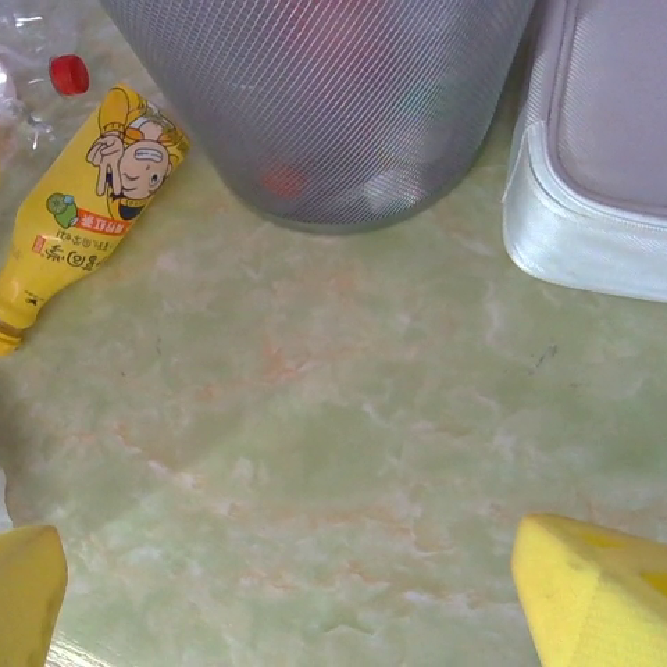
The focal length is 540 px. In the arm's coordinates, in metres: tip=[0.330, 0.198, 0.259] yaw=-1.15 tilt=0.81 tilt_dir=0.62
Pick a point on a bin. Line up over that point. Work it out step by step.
Bin: pixel (330, 97)
Where the gripper would land: (377, 538)
Gap right in the image ≈ 0.005 m (measured parallel to the ground, though from here the point appears left of the landing spot)
Gap up in the image ≈ 0.186 m
Image right, in the arm's axes = (cos(yaw), sin(yaw)) = (cos(-1.15), sin(-1.15)) = (0.408, -0.913)
Image up, in the arm's axes = (-sin(yaw), cos(yaw)) = (0.913, 0.408)
Move = gap right × image right + gap up × image up = 0.005 × (0.408, -0.913) + 0.186 × (0.913, 0.408) = (0.172, 0.071) m
Target = tip + move = (0.330, 0.198) + (0.172, 0.071) = (0.502, 0.269) m
Distance to move = √(0.172² + 0.071²) = 0.186 m
Lined up before the move (within 0.02 m)? 0.186 ≥ 0.02, so no
